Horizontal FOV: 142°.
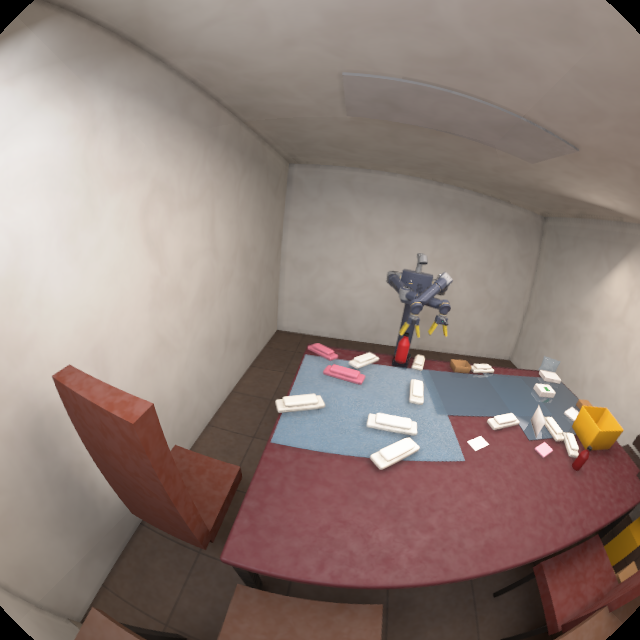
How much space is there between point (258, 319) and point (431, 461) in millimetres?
2599

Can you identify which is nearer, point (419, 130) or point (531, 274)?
point (419, 130)

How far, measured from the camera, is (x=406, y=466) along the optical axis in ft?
3.266

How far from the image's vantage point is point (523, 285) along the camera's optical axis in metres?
3.329

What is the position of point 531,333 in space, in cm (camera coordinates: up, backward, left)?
(-22.1, -324.5, -346.6)

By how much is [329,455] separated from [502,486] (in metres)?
0.859

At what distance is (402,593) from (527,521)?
0.822 m

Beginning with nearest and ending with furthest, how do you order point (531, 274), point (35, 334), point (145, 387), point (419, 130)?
point (35, 334), point (145, 387), point (419, 130), point (531, 274)

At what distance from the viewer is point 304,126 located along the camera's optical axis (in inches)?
71.95

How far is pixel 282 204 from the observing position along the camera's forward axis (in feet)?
11.037

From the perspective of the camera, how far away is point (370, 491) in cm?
86.9

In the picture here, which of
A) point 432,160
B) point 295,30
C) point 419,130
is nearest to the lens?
point 295,30

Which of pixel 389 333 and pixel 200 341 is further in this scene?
pixel 389 333

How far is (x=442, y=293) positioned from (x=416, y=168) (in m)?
1.707

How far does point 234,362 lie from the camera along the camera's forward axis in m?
2.556

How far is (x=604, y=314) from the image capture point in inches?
67.41

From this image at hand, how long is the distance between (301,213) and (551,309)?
4.049 meters

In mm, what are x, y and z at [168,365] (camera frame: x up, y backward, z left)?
(-291, -1441, 968)

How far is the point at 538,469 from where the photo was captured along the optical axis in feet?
2.809

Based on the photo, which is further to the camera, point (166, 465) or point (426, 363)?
point (426, 363)

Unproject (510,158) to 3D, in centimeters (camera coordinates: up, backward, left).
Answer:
(138.8, -148.5, -163.7)

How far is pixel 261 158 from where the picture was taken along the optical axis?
230.6cm

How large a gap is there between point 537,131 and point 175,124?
217.1 cm
